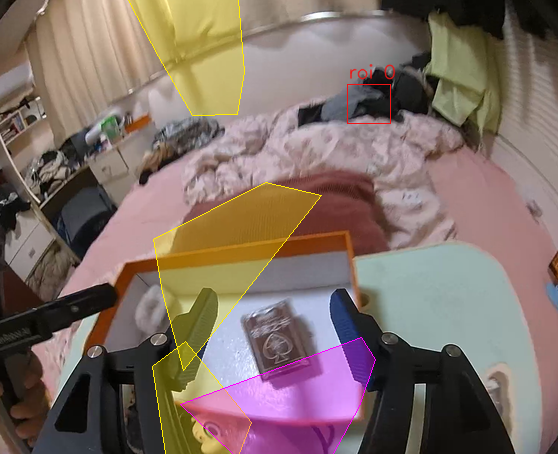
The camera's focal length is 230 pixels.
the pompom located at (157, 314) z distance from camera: 20.3 cm
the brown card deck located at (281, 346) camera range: 16.5 cm
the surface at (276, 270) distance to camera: 19.7 cm
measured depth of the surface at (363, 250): 25.2 cm
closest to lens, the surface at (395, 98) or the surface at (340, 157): the surface at (340, 157)
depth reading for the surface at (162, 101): 116.2 cm
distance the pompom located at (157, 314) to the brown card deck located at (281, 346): 13.3 cm
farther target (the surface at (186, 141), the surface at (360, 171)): the surface at (186, 141)
